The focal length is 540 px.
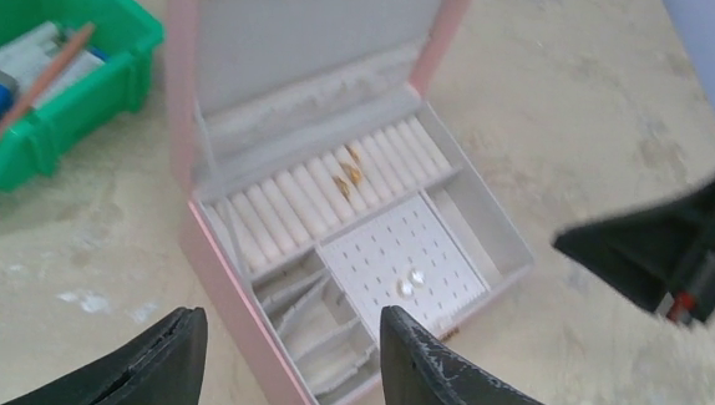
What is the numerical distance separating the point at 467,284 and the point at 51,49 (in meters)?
0.39

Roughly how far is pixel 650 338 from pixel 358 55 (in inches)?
17.15

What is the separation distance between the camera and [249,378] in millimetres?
399

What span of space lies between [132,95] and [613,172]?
54.2 centimetres

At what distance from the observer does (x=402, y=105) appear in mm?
459

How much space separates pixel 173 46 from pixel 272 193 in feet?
0.48

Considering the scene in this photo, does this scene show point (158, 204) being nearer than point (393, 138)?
Yes

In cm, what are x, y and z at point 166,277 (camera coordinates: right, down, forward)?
(-14.9, 5.8, 40.4)

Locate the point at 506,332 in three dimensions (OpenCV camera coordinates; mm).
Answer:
(139, 122, 508)

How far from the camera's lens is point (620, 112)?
28.15 inches

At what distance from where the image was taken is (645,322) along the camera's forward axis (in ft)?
1.91

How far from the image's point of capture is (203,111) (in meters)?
0.32

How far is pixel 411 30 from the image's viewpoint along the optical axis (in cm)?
41.4

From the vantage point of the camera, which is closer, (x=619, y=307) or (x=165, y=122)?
(x=165, y=122)

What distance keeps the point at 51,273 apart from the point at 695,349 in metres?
0.64

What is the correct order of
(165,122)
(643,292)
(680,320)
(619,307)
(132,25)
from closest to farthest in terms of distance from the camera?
1. (680,320)
2. (643,292)
3. (132,25)
4. (165,122)
5. (619,307)

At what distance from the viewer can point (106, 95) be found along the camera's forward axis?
0.40 m

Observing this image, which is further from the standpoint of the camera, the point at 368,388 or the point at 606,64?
the point at 606,64

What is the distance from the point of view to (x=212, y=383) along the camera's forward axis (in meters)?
0.39

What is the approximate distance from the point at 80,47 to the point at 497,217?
1.229ft

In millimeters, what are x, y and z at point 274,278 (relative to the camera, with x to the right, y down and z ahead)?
(-58, 52, 365)

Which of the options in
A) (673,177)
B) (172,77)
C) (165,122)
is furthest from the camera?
(673,177)

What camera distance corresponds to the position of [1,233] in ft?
1.22
